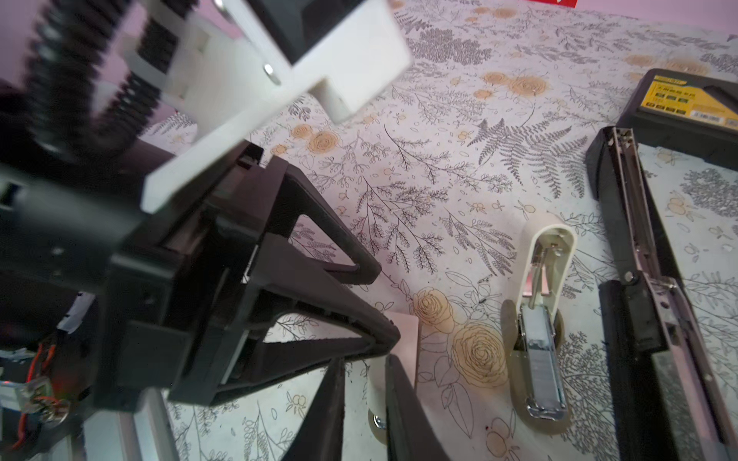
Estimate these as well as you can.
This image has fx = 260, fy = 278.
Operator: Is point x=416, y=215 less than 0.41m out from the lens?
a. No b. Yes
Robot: b. Yes
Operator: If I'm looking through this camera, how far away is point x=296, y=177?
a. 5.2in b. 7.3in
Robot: a. 5.2in
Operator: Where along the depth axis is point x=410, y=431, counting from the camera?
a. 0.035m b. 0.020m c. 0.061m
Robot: c. 0.061m
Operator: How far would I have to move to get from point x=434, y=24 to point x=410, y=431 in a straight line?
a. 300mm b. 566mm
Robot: b. 566mm
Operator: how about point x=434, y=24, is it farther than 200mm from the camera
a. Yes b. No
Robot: a. Yes
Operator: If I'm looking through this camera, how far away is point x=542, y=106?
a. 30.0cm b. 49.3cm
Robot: a. 30.0cm
